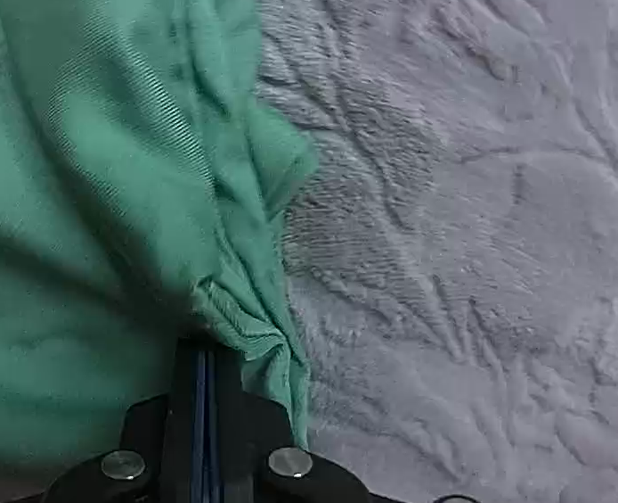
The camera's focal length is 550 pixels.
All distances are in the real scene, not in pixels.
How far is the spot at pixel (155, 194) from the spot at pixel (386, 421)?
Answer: 7.2 centimetres
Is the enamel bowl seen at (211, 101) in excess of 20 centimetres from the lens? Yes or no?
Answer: There isn't an enamel bowl in this view.
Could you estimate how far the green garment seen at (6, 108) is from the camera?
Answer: 11.9 centimetres
